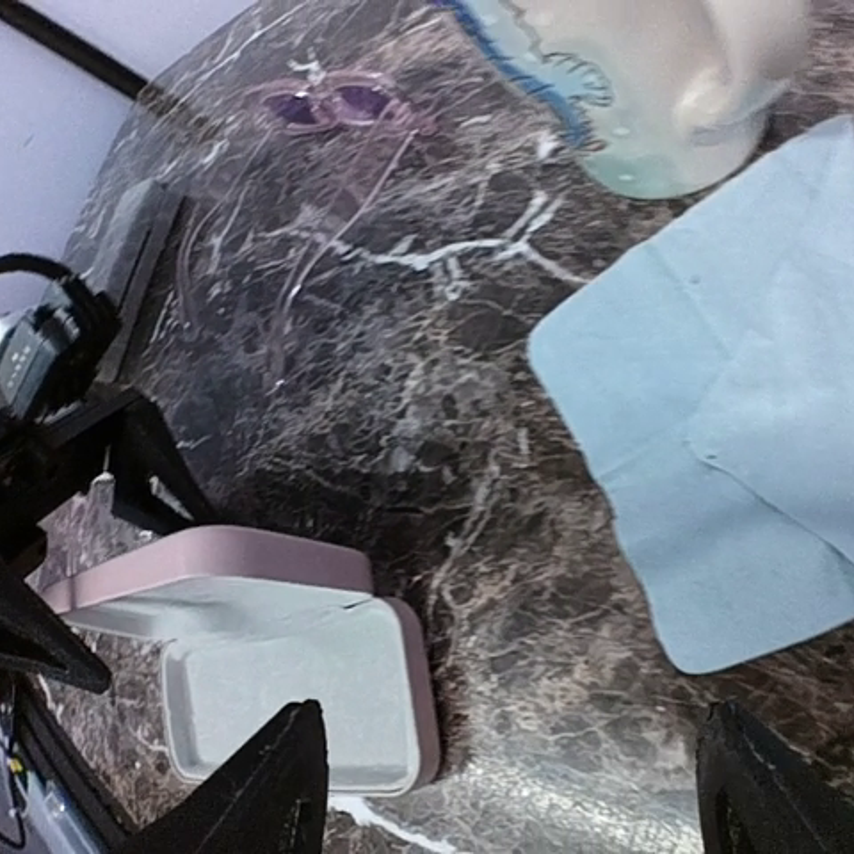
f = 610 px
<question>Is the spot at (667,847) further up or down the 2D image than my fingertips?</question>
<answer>down</answer>
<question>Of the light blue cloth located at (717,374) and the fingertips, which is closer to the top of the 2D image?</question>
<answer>the light blue cloth located at (717,374)</answer>
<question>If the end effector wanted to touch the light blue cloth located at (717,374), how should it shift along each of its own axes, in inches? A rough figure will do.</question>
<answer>right: 2, then up: 1, then forward: 4</answer>
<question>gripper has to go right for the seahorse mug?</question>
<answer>yes</answer>
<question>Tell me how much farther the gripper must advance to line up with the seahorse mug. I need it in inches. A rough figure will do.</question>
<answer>4</answer>
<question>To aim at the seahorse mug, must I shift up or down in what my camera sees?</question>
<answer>up</answer>
